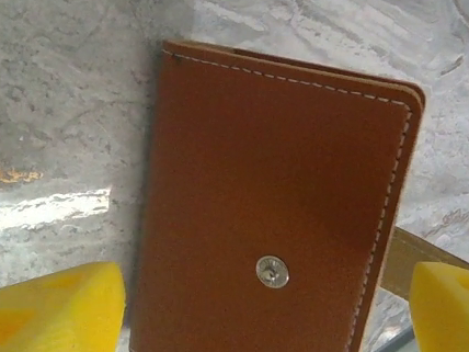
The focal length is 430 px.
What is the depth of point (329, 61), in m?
0.179
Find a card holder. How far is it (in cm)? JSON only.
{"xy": [277, 201], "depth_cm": 11.2}
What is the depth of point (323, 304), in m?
0.111
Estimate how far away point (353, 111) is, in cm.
10.1
